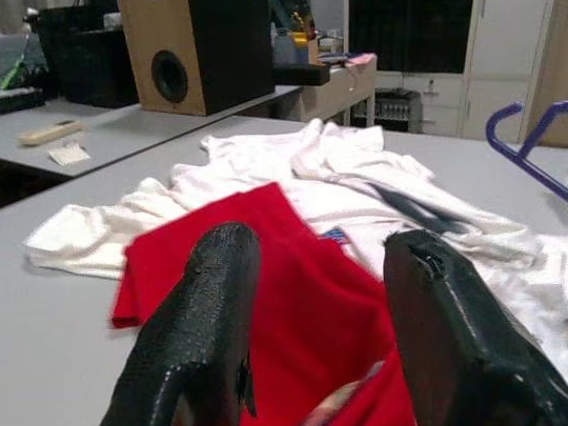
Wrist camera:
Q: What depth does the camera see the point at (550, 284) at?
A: 31.1 cm
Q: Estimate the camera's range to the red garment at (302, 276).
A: 24.1 cm
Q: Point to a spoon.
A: I can't tell, because I don't see any spoon.
